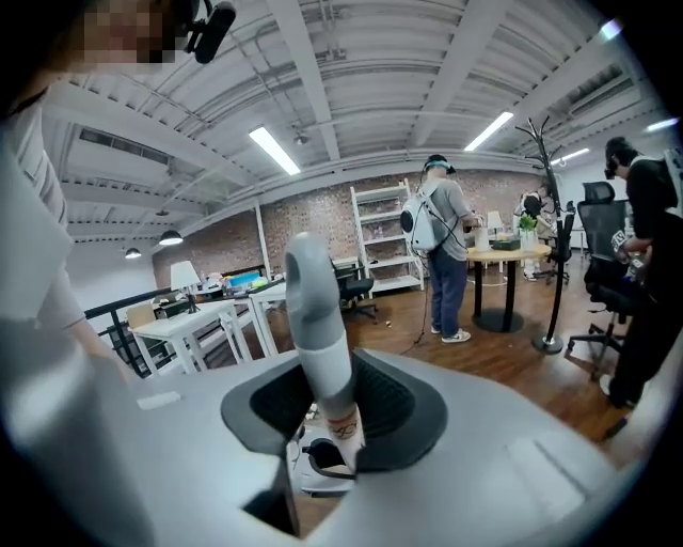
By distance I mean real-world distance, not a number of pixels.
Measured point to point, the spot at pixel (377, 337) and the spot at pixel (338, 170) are 3.35 m apart.
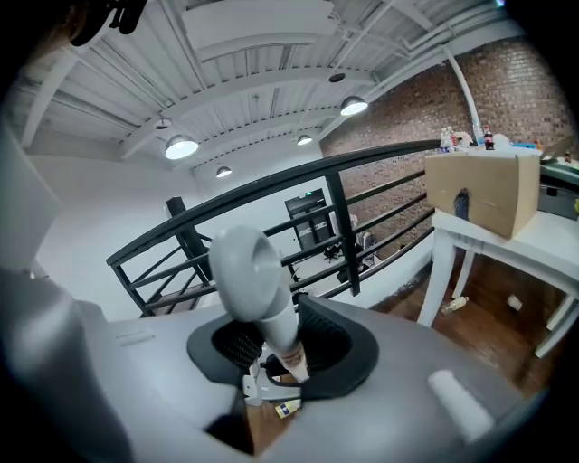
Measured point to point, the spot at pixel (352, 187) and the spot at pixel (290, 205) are 2.77 m apart.
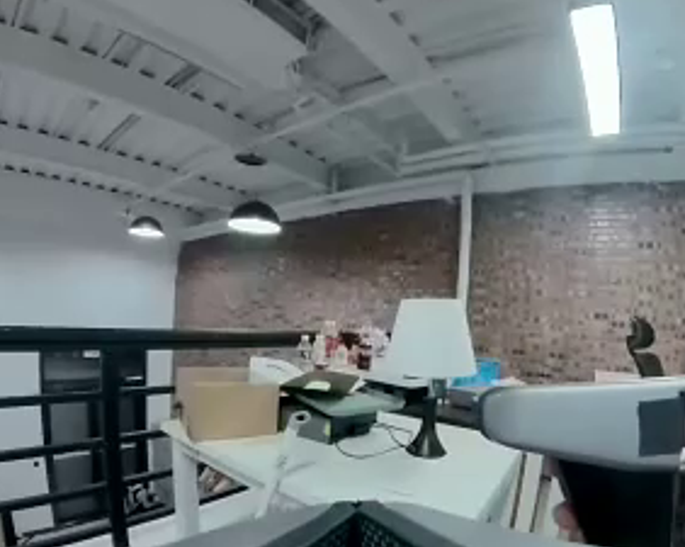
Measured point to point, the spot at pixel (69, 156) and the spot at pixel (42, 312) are 2.67 m apart.
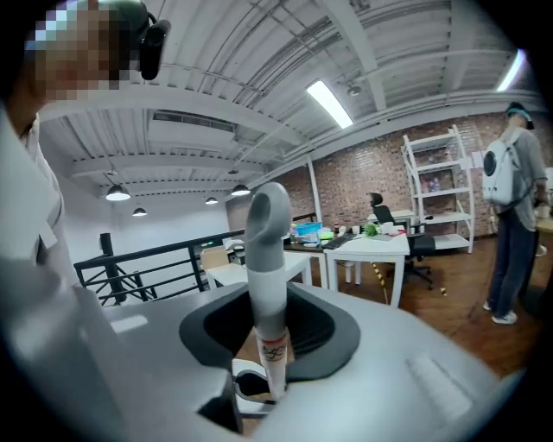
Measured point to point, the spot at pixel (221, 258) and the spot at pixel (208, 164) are 3.12 m apart.
